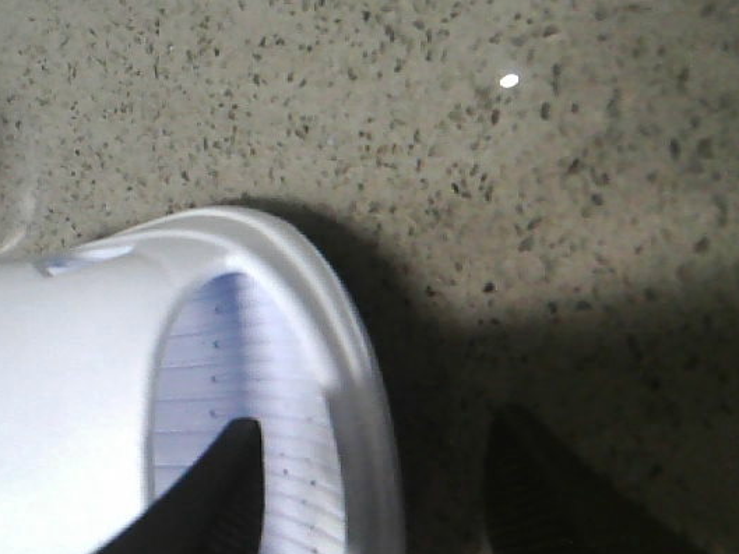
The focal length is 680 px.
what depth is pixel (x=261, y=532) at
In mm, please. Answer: 104 millimeters.
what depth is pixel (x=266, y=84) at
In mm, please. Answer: 176 millimeters.
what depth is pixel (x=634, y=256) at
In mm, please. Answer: 119 millimeters.
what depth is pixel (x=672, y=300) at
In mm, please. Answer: 115 millimeters.
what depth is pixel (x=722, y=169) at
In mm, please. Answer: 110 millimeters.
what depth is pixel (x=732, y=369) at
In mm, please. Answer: 109 millimeters.
